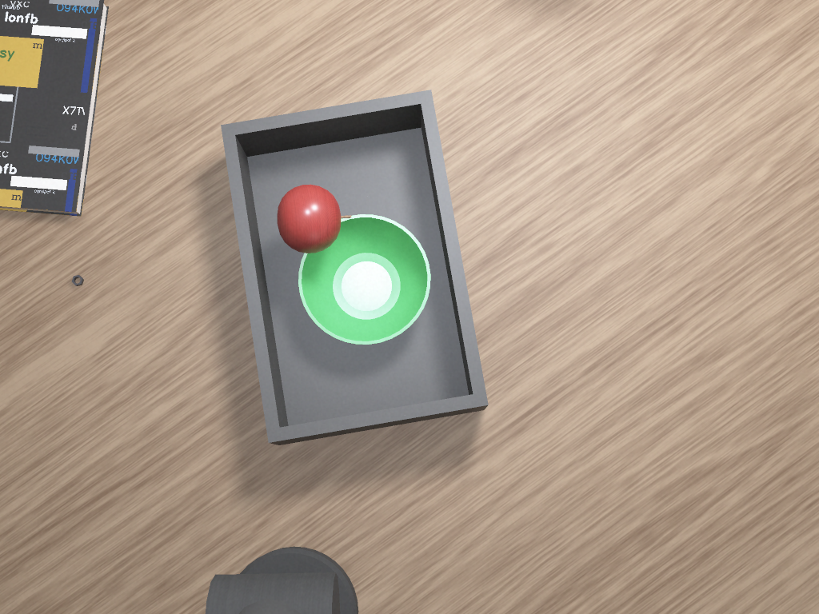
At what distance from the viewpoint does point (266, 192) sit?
3.646 ft

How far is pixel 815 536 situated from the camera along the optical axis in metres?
1.06

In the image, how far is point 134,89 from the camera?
1133 mm

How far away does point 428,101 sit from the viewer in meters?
1.05

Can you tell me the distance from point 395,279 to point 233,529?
28.5 cm

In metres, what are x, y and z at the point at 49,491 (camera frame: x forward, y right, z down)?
(1.072, -0.345, 0.177)

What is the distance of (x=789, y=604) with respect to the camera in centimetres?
104.7

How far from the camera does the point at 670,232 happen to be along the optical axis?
1103 millimetres

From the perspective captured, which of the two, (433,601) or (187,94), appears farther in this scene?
(187,94)

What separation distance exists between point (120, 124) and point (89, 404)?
0.926 feet

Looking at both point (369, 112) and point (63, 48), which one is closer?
point (369, 112)

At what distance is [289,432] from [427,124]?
0.31 meters

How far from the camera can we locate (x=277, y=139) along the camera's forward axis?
42.51 inches

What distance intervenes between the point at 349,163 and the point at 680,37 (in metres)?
0.36

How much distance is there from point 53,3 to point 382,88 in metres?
0.34

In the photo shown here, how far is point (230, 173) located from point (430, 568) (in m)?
0.41

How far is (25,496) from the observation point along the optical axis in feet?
3.52

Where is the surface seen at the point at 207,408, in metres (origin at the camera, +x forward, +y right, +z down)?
(1.082, -0.195, 0.099)

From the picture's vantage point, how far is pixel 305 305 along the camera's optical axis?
1049mm

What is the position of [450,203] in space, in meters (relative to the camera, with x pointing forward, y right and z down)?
(1.033, 0.038, -0.096)
